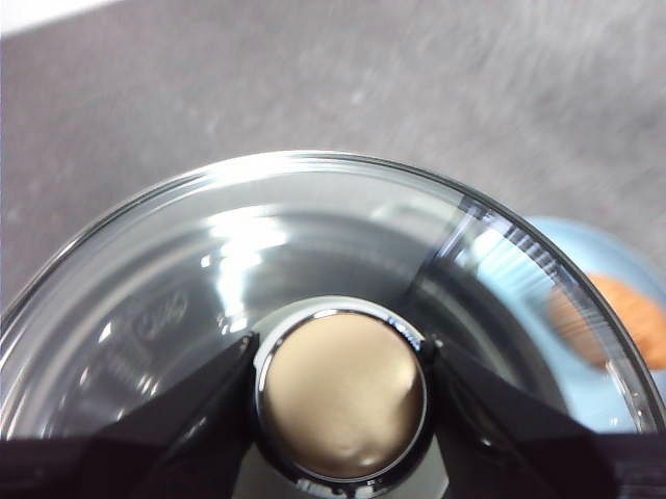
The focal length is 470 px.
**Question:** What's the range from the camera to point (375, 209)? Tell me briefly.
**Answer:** Somewhere near 19.8 centimeters.

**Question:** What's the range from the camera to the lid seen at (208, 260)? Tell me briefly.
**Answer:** Somewhere near 18.7 centimeters.

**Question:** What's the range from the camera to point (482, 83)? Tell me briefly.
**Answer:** Somewhere near 53.7 centimeters.

